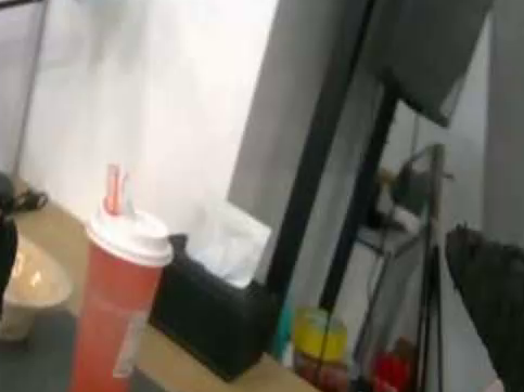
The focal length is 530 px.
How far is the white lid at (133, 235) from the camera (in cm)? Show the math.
True size ≈ 8.4 cm
Edge pixels: (88, 223), (170, 246)
Size in pixels = √((170 - 88)² + (246 - 223)²) = 85 px
Depth = focal length × true size / size in pixels = 530 × 8.4 / 85 = 52.4 cm
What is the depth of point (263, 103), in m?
0.970
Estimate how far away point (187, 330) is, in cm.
82.5
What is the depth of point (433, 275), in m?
2.620
